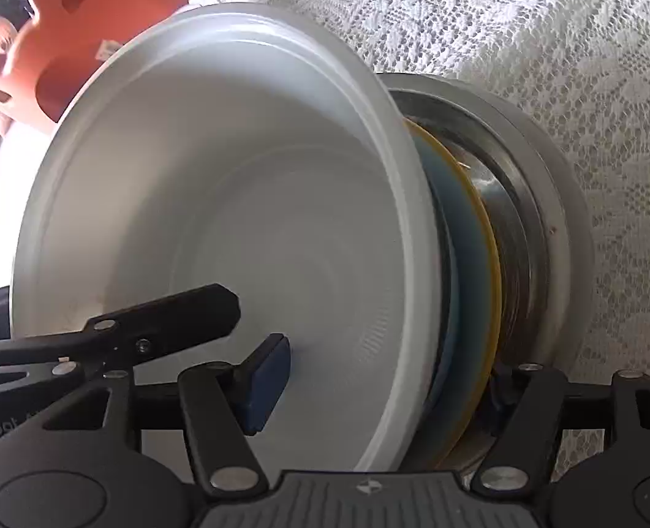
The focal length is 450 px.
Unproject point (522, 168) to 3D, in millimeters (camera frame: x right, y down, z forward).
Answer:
(68, -33, 145)

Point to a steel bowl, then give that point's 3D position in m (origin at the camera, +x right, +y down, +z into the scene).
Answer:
[510, 197], at (0.063, -0.022, 0.145)

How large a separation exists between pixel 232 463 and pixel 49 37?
60.2 centimetres

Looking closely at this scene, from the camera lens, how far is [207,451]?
64mm

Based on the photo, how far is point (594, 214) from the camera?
0.605 feet

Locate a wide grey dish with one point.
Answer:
(566, 215)

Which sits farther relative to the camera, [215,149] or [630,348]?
[630,348]

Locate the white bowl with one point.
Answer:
(241, 202)

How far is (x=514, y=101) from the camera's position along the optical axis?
21.4 cm

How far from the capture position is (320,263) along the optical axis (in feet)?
0.46

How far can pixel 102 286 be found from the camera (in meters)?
0.16

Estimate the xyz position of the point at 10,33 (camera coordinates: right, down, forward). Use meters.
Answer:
(-1.520, -1.033, 1.564)

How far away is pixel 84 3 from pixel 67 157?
46.7cm

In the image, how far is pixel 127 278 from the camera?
15.8cm

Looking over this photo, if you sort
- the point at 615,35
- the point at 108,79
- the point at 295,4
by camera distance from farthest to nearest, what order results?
the point at 295,4 → the point at 615,35 → the point at 108,79

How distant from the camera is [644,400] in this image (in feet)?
0.23

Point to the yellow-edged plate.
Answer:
(478,252)

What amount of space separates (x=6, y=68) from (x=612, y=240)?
2.262 feet

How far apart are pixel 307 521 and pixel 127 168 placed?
5.10 inches

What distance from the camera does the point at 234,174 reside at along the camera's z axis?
0.495 feet

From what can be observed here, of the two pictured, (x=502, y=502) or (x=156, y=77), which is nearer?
(x=502, y=502)
